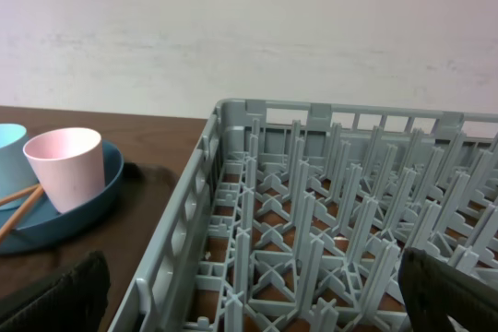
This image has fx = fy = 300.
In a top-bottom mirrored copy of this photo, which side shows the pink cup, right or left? Left
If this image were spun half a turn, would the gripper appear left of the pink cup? Yes
